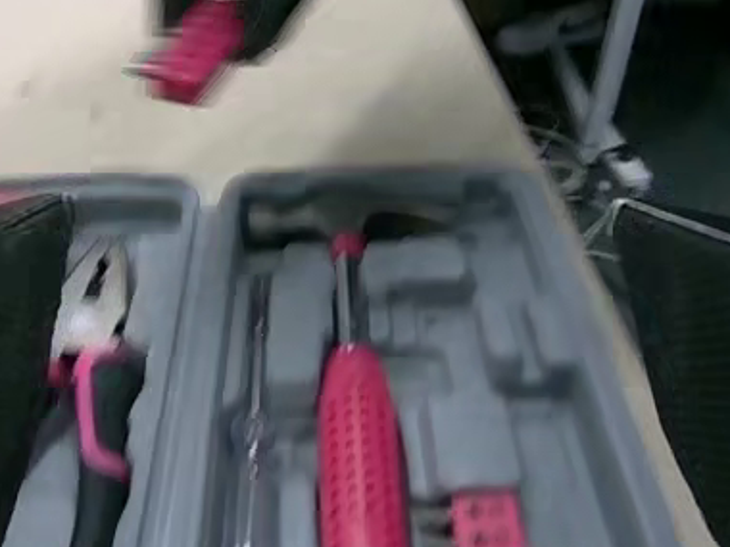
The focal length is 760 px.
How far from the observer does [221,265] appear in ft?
0.811

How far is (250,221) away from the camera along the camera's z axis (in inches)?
10.67

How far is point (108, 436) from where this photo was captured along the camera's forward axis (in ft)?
0.656

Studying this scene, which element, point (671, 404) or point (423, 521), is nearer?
point (671, 404)

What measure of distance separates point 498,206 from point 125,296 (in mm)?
136

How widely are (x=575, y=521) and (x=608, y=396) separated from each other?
0.036 metres

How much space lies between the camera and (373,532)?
0.593 feet

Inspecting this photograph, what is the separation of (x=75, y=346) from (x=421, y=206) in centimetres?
12.9

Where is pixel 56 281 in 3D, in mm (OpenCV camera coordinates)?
(-39, 1, 92)

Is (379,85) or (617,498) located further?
(379,85)

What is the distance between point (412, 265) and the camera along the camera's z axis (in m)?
0.249

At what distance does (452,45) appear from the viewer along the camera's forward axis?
411 mm

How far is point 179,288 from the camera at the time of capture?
0.792 ft

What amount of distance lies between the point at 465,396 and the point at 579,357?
0.037m

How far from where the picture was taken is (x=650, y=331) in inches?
3.72

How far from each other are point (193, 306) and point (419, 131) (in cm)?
15.8

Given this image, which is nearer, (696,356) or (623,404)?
(696,356)

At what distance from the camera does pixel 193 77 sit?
19.3cm

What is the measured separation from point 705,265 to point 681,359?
0.038 ft

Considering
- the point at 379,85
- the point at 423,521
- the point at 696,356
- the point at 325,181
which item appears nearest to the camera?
the point at 696,356

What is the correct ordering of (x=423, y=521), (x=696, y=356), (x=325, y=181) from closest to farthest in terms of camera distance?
(x=696, y=356), (x=423, y=521), (x=325, y=181)

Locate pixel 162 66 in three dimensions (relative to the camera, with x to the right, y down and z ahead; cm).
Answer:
(-5.3, -5.5, 19.4)

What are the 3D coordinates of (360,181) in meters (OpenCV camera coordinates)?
(-0.002, -0.034, 0.275)
